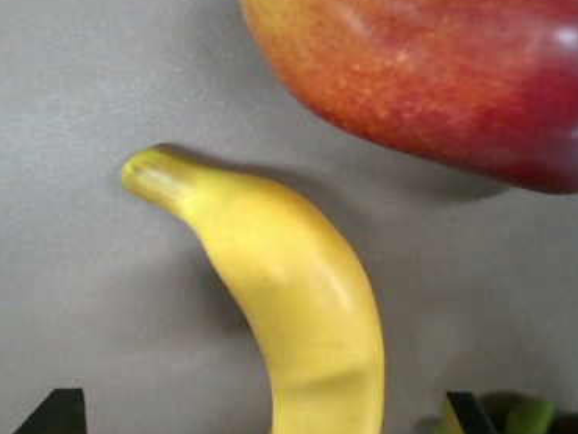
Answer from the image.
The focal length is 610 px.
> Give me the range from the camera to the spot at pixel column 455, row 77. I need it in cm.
13.7
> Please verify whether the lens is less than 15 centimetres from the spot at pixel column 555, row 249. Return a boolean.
False
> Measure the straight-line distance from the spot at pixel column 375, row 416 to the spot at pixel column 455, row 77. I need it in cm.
10.3
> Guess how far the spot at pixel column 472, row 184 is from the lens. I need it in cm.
20.0
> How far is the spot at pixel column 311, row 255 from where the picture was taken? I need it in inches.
6.9
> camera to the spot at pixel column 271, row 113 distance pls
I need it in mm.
196
